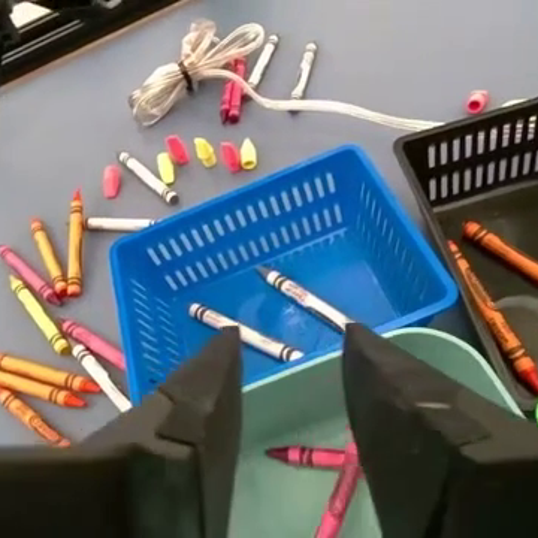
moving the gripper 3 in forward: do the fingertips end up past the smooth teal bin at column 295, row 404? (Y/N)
N

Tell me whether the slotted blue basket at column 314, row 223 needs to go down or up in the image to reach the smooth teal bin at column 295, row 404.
down

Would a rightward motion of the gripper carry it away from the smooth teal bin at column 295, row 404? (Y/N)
N

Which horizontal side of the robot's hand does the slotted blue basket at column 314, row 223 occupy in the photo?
right

